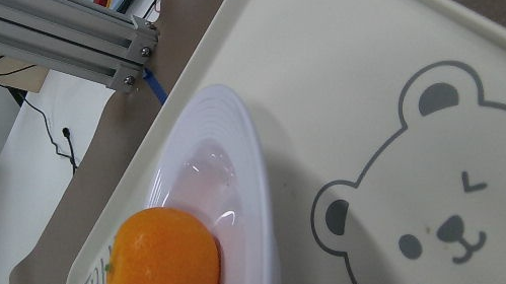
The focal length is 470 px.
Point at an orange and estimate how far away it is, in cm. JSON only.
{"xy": [164, 258], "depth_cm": 18.3}
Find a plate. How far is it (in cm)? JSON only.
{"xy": [209, 175], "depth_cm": 21.8}
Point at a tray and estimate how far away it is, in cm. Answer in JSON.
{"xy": [374, 84], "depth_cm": 22.7}
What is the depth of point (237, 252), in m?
0.18
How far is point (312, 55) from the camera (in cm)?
26.6
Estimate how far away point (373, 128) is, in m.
0.22
